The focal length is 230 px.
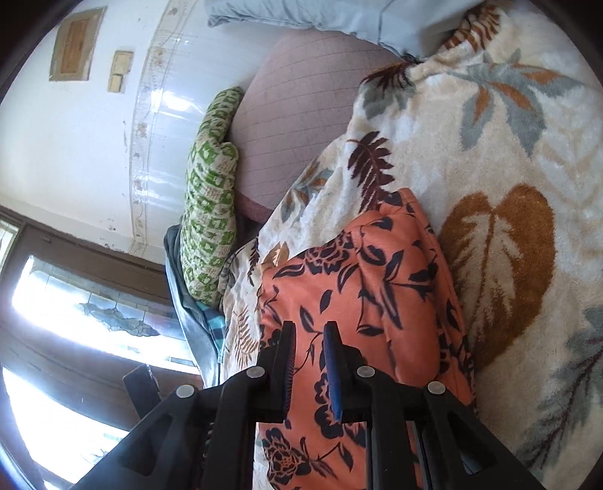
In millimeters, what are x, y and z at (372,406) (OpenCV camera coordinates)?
(21, 44, 61)

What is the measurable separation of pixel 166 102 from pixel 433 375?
91.5 cm

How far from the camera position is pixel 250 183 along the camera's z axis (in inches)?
19.40

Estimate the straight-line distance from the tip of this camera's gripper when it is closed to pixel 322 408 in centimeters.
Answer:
8.4

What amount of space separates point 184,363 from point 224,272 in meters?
0.801

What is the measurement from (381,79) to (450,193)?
0.638 ft

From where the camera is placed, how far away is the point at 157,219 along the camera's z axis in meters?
1.019

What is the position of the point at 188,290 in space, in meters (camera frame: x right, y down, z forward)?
(-0.377, 0.081, 0.672)

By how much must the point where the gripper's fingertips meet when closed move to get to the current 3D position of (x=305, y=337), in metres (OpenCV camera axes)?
(-0.002, 0.027, 0.069)

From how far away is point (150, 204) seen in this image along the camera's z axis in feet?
3.029

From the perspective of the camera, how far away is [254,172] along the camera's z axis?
469 millimetres

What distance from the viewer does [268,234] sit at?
1.659 feet

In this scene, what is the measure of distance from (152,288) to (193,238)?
85.4 centimetres

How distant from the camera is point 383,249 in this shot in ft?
0.493

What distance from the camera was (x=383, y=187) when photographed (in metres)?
0.235

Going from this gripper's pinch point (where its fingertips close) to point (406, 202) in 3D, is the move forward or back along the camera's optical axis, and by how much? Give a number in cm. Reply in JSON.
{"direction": "forward", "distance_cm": 4.1}

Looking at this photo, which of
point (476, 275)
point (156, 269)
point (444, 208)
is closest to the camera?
point (476, 275)

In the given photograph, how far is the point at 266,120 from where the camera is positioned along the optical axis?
382 millimetres

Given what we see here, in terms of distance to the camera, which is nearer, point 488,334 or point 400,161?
point 488,334

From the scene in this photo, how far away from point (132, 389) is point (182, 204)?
100.1 centimetres

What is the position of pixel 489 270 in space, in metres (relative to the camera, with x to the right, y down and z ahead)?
(0.125, 0.003, 0.121)

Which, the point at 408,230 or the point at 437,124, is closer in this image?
the point at 408,230

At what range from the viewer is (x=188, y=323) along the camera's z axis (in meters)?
0.685

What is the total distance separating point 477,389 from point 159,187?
3.760 feet

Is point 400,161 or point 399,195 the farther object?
point 400,161

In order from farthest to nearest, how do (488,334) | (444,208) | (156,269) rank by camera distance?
(156,269)
(444,208)
(488,334)

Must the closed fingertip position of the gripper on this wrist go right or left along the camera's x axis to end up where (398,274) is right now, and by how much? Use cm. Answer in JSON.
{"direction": "right", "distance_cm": 5.6}
